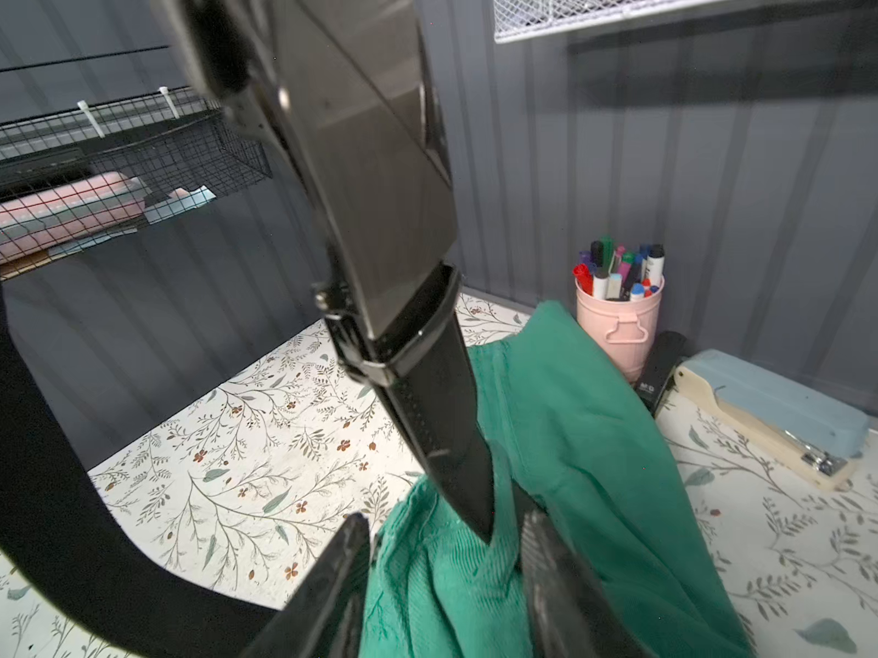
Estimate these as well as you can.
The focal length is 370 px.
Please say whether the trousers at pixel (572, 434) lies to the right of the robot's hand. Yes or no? yes
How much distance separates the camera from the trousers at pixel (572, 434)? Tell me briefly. About 39.3 centimetres.
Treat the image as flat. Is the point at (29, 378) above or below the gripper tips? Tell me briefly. The point at (29, 378) appears above the gripper tips in the image.
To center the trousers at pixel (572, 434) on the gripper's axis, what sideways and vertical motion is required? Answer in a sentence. Move 12.8 centimetres right and 18.7 centimetres down.
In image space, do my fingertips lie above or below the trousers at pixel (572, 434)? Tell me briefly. The fingertips appear below the trousers at pixel (572, 434) in the 2D image.
